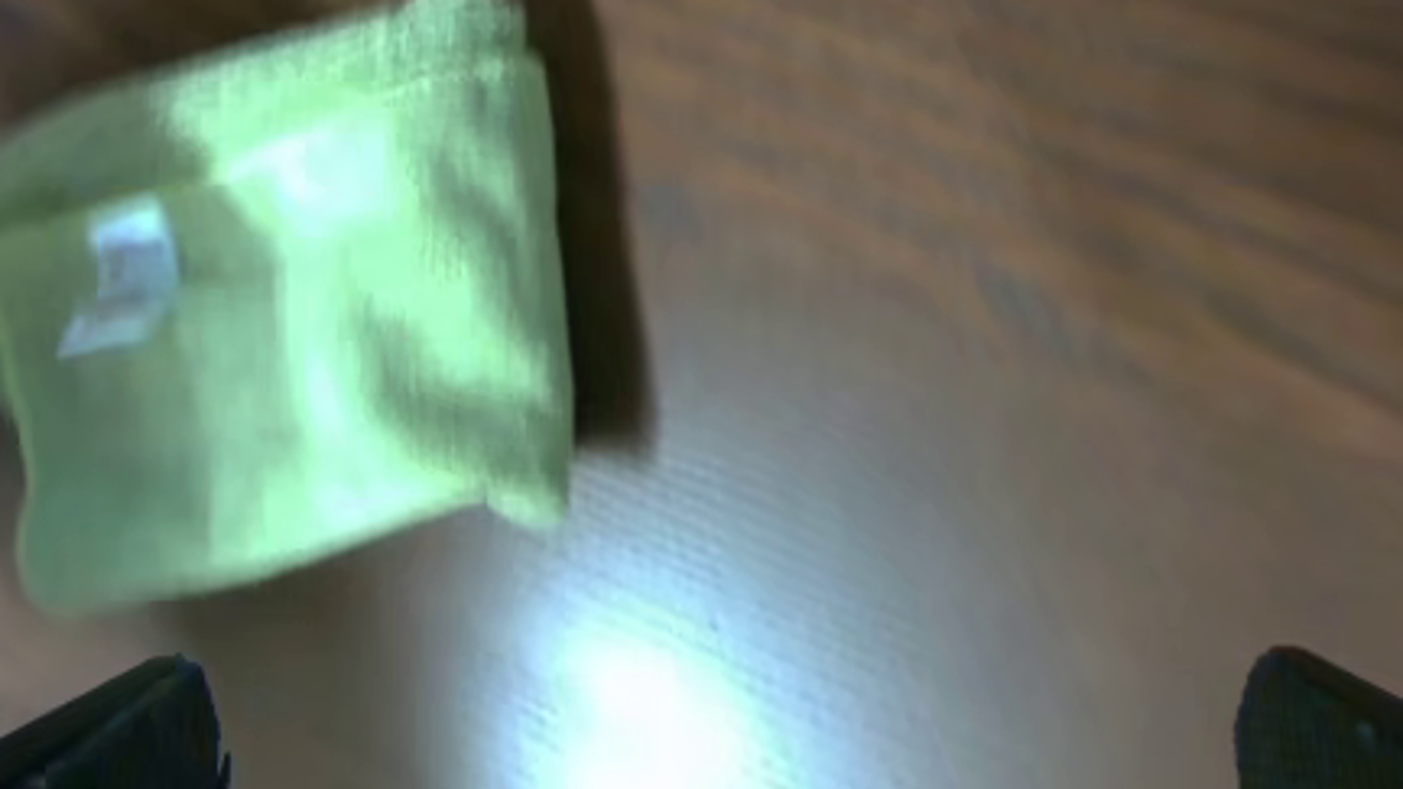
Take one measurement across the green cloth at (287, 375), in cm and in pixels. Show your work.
True span ≈ 11.4 cm
Edge pixels: (188, 65), (342, 547)
Apparent span = √((342 - 188)² + (547 - 65)²) = 506 px
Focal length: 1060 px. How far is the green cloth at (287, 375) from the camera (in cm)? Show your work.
Distance = focal length · true span / apparent span = 1060 · 11.4 / 506 = 23.9 cm
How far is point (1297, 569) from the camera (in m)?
0.203
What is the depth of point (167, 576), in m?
0.241
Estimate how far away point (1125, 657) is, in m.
0.213
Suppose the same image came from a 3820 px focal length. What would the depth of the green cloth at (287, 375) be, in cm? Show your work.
Distance = focal length · true span / apparent span = 3820 · 11.4 / 506 = 86.1 cm
